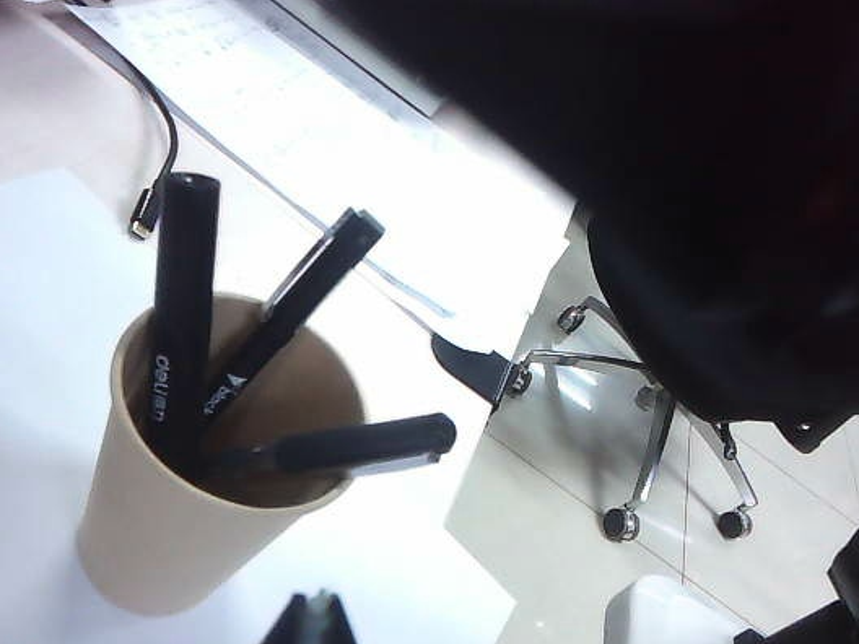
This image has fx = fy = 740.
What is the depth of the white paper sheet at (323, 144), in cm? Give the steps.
True span ~ 33.5 cm
Edges: (116, 6), (539, 288)
Apparent span = sqrt((539 - 116)**2 + (288 - 6)**2) = 508 px
Distance = focal length * true span / apparent span = 740 * 33.5 / 508 = 48.8 cm
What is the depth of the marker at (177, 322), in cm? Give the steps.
True span ~ 1.5 cm
Edges: (151, 321), (210, 325)
Apparent span = sqrt((210 - 151)**2 + (325 - 321)**2) = 59 px
Distance = focal length * true span / apparent span = 740 * 1.5 / 59 = 18.8 cm
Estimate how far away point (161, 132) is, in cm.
42.0
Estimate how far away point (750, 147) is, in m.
0.114
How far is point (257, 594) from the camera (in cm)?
26.9
